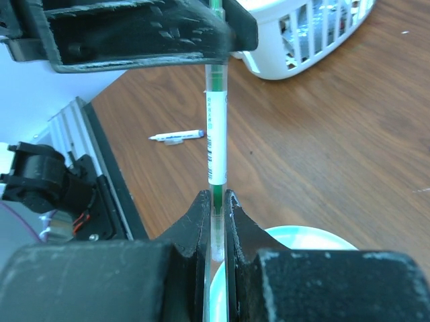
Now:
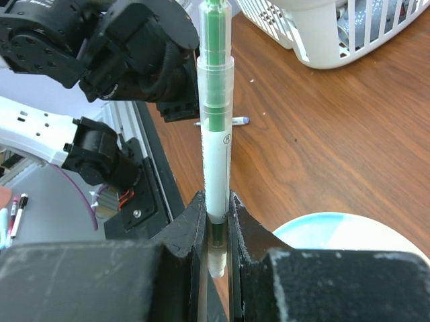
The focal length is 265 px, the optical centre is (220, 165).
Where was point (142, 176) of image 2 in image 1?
[97, 197]
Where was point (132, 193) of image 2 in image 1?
[87, 216]
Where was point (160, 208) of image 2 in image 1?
[118, 230]
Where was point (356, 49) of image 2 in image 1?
[302, 60]
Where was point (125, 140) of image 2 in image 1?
[76, 158]
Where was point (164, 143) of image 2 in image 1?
[119, 160]
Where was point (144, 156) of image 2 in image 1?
[98, 174]
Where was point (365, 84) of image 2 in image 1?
[313, 95]
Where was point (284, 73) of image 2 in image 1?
[236, 83]
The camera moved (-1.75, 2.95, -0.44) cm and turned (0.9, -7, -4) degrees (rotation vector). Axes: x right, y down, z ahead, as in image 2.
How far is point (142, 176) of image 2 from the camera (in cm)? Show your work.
Same point in image 1: (97, 197)
Lens distortion: small
Corrected for the turn = (97, 197) rotated by (-0.9, 7, 4) degrees = (132, 192)
Parallax in y = 192 - 176 = 16 px
Pixels from centre = 192 - 165 = 27 px
Depth = (focal length × move down - pixels from centre × move ahead) / parallax = (265 × 2.95 - 27 × (-0.44)) / 16 = (781.75 - (-11.88)) / 16 = 793.63 / 16 = 49.6 cm
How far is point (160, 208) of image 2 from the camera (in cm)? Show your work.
Same point in image 1: (118, 230)
Lens distortion: small
Corrected for the turn = (118, 230) rotated by (-0.9, 7, 4) degrees = (149, 226)
Parallax in y = 226 - 208 = 18 px
Pixels from centre = 226 - 165 = 61 px
Depth = (focal length × move down - pixels from centre × move ahead) / parallax = (265 × 2.95 - 61 × (-0.44)) / 18 = (781.75 - (-26.84)) / 18 = 808.59 / 18 = 44.9 cm
